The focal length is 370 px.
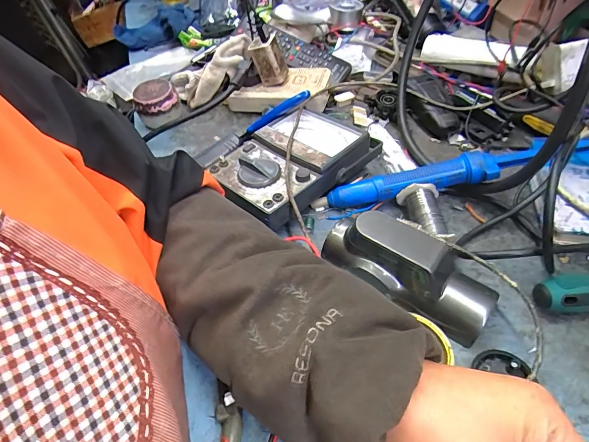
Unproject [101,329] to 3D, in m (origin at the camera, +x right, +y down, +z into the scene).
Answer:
(-0.092, 0.052, 0.174)

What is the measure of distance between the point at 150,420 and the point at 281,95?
442 millimetres

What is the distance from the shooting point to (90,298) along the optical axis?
0.175 metres

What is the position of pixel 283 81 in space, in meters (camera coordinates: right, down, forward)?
(-0.016, -0.202, 0.531)

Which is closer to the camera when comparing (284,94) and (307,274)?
(307,274)

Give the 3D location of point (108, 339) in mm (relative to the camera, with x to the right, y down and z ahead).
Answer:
(-89, 57, 176)

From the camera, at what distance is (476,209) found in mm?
410

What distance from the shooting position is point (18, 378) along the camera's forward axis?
137mm

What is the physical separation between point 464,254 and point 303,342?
19.9 cm

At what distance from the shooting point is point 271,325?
232 millimetres

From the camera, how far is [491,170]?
374mm

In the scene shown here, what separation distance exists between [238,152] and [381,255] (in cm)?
21.3

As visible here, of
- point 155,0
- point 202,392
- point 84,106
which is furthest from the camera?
point 155,0

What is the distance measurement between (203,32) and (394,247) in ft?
2.028

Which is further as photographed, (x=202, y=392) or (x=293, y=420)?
(x=202, y=392)

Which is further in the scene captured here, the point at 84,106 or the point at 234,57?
the point at 234,57

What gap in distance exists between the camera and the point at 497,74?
0.522m

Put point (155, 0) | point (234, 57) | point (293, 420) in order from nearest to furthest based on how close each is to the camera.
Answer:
point (293, 420)
point (234, 57)
point (155, 0)

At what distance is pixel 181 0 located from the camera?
845 millimetres

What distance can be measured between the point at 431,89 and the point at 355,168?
7.28 inches

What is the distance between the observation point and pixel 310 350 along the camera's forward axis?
7.98 inches

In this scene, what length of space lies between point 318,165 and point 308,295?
0.638 feet

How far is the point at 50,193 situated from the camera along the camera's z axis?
0.194 meters
